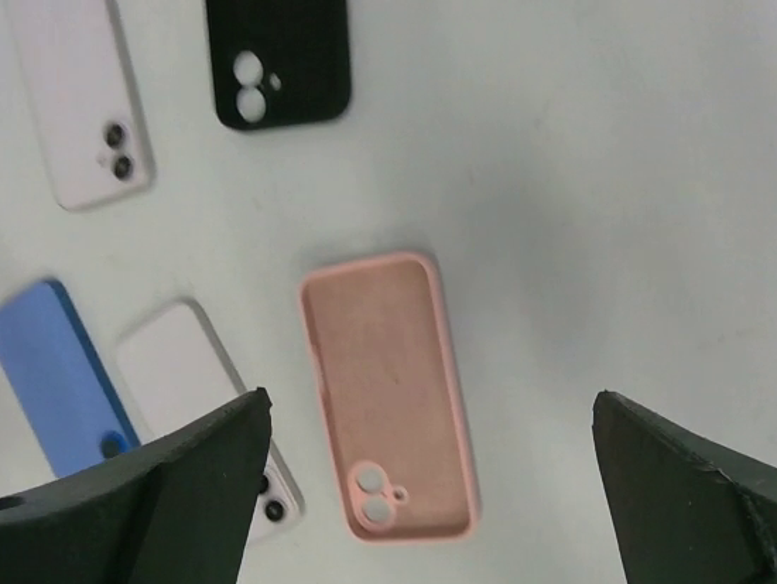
depth of the white phone at [72, 55]: 0.321 m
the black phone case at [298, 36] distance from lens: 0.276 m
side shift to align with the blue phone at [38, 338]: left by 0.253 m
the white phone at [72, 55] lateral position vs fingertips: left by 0.212 m
the blue phone at [38, 338] forward distance from tips along the gripper's axis: 0.142 m
the black phone case lateral side relative to the gripper: left
